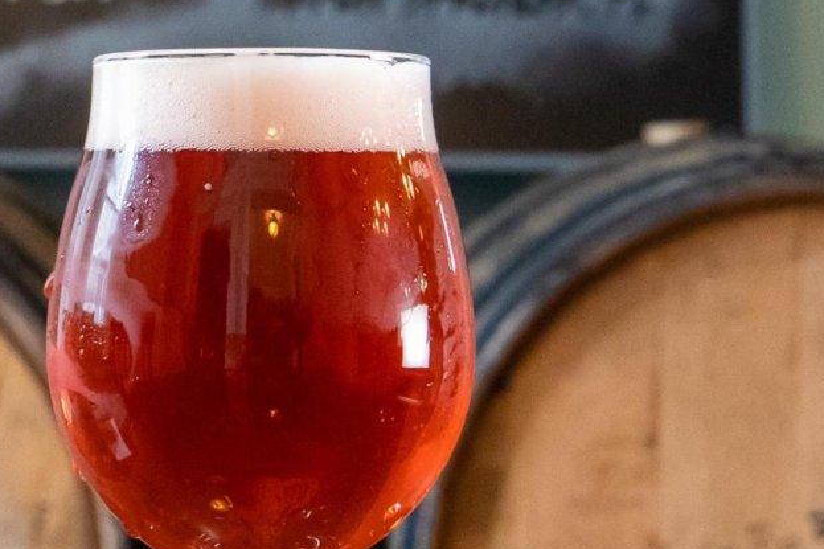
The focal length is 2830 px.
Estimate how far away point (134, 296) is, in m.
0.579
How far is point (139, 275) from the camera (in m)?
0.580
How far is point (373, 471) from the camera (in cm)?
58.7
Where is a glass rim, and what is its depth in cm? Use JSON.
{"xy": [262, 53], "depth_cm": 59.0}
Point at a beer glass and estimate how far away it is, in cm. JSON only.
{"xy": [262, 373], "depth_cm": 57.0}
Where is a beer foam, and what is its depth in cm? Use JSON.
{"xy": [259, 101], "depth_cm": 58.4}
